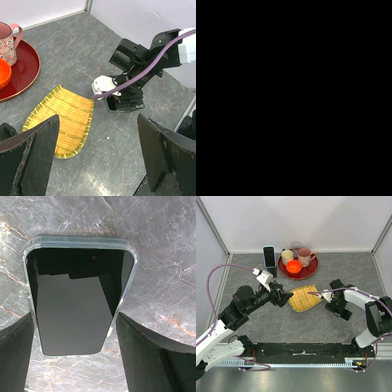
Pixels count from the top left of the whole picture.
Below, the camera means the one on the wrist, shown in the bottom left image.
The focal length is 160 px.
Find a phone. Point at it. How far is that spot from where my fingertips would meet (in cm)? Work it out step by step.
Where the fingertips would meet: pixel (75, 316), depth ≈ 14.9 cm
Phone: pixel (79, 298), depth ≈ 12.8 cm
Ahead = object depth - fingertip depth = 12.8 - 14.9 = -2.1 cm
Right of the fingertips ≈ 0.3 cm
Down from the fingertips ≈ -1.8 cm
Total distance = √(ahead² + right² + down²) = √((-2.1)² + 0.3² + (-1.8)²) = 2.8 cm
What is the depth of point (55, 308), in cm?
13.4
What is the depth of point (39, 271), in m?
0.11
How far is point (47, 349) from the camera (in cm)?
18.2
